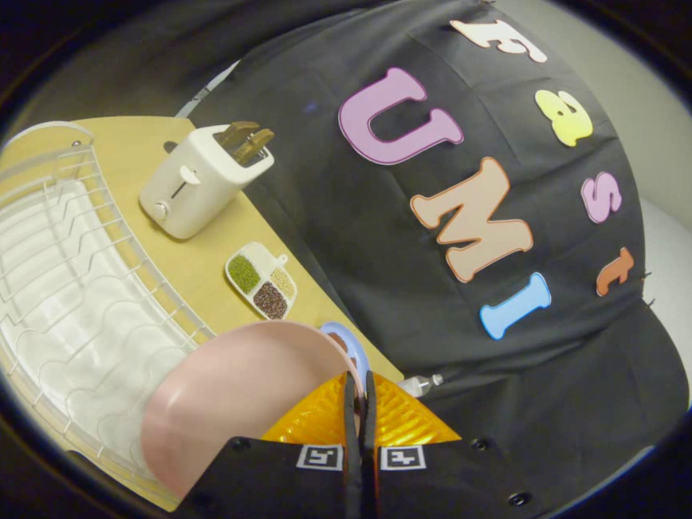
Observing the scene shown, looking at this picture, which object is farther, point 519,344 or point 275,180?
point 519,344

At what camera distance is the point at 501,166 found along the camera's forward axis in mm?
607

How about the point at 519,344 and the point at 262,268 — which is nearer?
the point at 262,268

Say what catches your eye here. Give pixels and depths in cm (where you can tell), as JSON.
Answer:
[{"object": "white wire dish rack", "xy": [72, 295]}, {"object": "pink plate", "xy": [231, 399]}, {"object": "wooden table", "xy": [199, 271], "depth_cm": 41.7}, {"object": "white toaster", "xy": [203, 179], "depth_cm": 31.8}, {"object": "small white dish", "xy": [263, 279], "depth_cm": 52.9}]

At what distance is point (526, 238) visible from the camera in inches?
26.42

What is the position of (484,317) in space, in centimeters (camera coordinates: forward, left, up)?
(79.0, -47.6, -22.7)

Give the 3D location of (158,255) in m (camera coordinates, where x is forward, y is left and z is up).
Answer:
(0.351, 0.312, 0.013)

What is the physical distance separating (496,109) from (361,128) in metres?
0.408

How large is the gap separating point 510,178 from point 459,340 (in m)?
0.656

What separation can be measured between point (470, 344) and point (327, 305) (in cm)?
56.7

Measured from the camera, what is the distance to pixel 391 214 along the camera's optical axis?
0.710 meters

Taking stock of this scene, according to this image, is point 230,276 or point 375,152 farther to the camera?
point 375,152

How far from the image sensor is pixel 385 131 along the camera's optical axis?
0.623 meters

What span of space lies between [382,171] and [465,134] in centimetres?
27.3

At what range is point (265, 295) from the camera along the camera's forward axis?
50.2 centimetres

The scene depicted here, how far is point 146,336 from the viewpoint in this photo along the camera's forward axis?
9.57 inches

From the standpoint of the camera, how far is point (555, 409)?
587 millimetres

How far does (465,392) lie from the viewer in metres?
0.921
